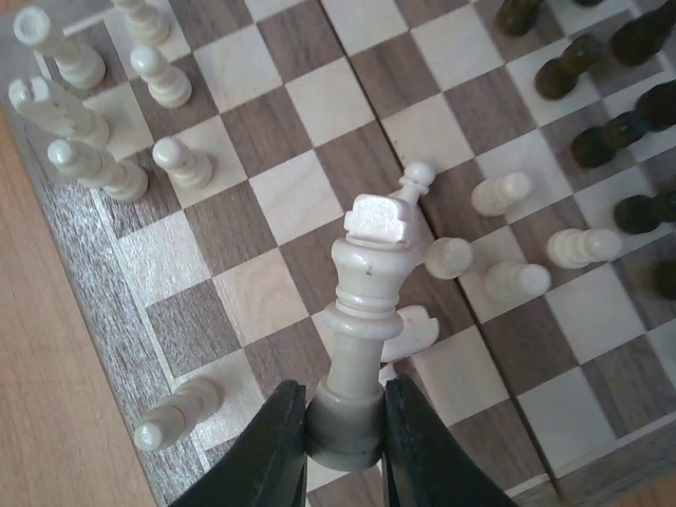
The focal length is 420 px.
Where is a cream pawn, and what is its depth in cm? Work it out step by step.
Location: (170, 87)
Edge pixels: (133, 50), (185, 102)
Apparent span = sqrt((185 - 133)**2 + (102 - 50)**2) = 74 px
Real span ~ 2.7 cm
Depth = focal length * real span / apparent span = 420 * 2.7 / 74 = 15.3 cm
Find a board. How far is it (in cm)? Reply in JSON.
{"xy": [318, 97], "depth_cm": 17.2}
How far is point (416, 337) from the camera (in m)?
0.149
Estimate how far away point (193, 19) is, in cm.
17.6
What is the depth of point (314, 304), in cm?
16.5
